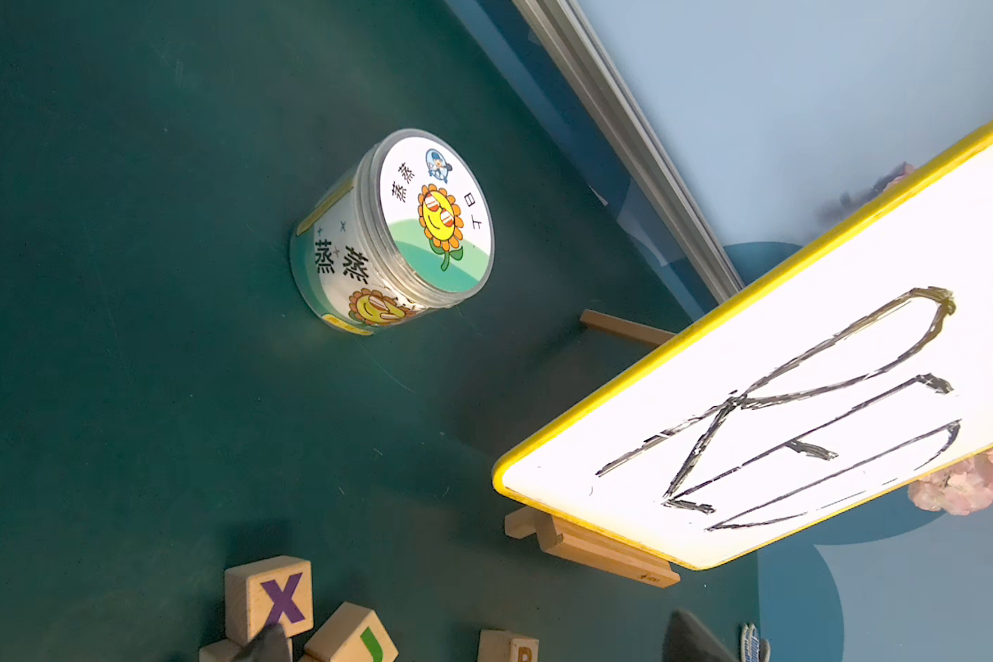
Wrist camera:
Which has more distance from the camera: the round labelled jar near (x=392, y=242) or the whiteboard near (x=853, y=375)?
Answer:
the whiteboard
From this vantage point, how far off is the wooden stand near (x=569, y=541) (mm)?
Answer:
315 mm
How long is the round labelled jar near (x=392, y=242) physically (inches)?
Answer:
4.4 in
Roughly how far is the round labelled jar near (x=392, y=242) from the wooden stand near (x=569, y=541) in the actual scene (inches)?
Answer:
8.6 in
